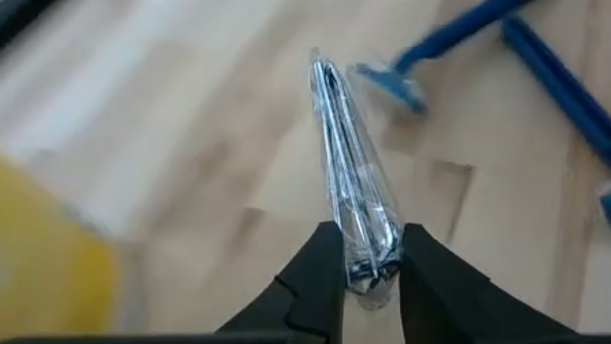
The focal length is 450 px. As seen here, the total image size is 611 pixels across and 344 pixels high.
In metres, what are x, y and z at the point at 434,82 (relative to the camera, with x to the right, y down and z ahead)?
(0.062, -0.042, 0.207)

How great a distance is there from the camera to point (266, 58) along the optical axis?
25.4 centimetres

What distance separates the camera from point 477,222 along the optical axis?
6.33 inches

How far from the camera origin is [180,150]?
0.752ft

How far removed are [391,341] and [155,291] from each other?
9.7 centimetres

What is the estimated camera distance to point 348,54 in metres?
0.24

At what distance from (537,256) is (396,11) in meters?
0.16

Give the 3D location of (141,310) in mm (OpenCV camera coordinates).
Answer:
(-65, 55, 179)

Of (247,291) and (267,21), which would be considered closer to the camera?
(247,291)

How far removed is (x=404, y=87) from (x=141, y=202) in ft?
0.44

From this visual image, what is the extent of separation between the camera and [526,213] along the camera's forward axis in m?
0.16

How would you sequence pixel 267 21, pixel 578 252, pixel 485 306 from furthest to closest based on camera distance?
pixel 267 21, pixel 578 252, pixel 485 306

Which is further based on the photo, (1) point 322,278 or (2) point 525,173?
(2) point 525,173

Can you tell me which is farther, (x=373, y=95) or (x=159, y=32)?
(x=159, y=32)

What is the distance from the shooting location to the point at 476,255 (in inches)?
6.05

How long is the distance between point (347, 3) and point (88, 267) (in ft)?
0.65

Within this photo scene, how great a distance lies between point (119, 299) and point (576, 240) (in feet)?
0.54

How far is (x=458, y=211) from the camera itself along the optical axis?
16.6cm

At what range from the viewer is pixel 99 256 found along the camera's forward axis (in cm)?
16.6

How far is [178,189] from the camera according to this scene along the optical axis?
0.21 m

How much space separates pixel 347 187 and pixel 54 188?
0.18 metres

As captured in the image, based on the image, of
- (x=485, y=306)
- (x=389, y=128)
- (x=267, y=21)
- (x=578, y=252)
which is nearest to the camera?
(x=485, y=306)

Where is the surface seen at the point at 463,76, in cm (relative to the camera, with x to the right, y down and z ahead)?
(7.4, -4.5, 20.4)
